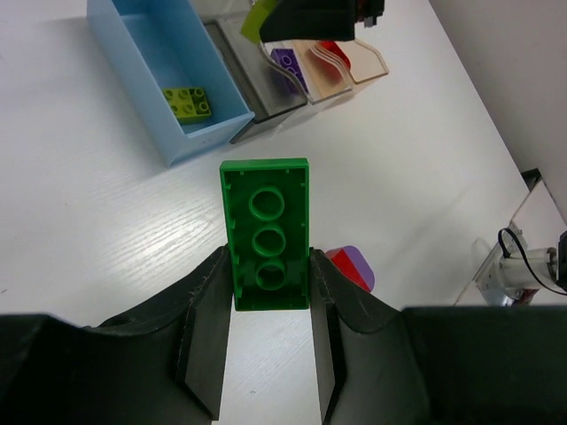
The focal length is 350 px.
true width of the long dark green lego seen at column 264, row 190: 3 cm
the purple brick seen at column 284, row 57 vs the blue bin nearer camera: the blue bin
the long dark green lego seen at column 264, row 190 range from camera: 13 cm
